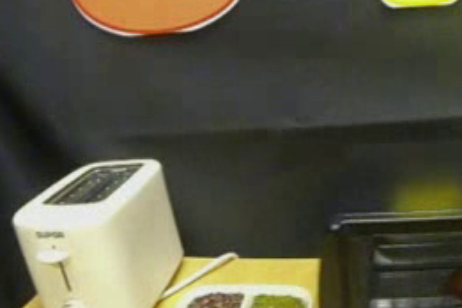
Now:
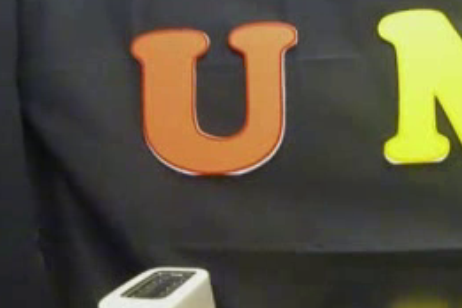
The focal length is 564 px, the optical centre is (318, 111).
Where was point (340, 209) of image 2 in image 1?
[325, 72]
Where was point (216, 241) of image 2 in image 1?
[167, 122]
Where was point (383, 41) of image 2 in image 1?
out of view
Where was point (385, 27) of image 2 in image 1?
out of view
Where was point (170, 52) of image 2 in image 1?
out of view
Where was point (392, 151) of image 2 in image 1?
out of view
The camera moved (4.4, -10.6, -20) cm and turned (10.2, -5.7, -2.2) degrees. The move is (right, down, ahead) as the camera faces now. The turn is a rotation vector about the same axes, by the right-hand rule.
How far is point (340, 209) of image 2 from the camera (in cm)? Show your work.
Match in image 1: (325, 72)
Lens distortion: too large to triangulate
Estimated depth ≈ 91.3 cm
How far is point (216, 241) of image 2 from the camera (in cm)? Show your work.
Match in image 1: (167, 122)
Lens distortion: too large to triangulate
Estimated depth ≈ 93.2 cm
